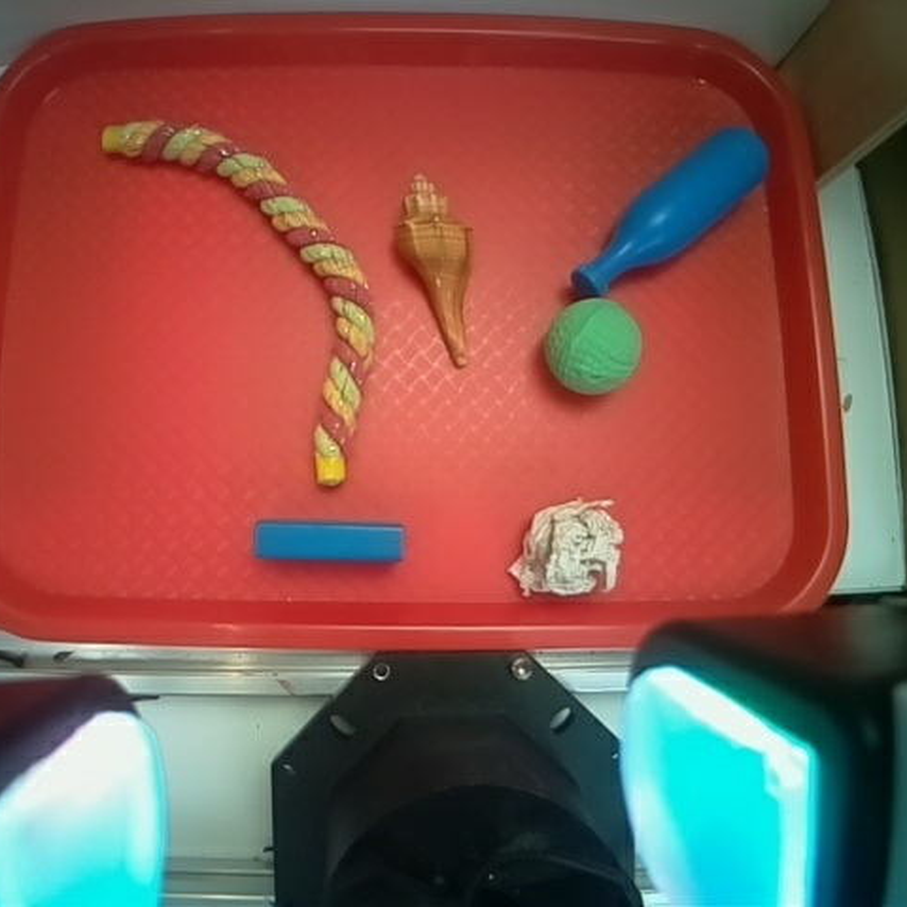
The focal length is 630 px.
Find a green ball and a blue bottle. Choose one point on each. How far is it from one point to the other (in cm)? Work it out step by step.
Green ball: pixel (594, 344), depth ≈ 26.2 cm
Blue bottle: pixel (675, 210), depth ≈ 27.8 cm
Difference across the image ≈ 7.9 cm
Depth difference = 27.8 - 26.2 = 1.6 cm
Straight-line distance = √(difference across the image² + depth difference²) = √(7.9² + 1.6²) = 8.1 cm
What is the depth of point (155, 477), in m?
0.29
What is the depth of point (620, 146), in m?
0.31
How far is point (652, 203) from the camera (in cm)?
27.9
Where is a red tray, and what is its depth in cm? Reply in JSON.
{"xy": [34, 569], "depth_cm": 28.3}
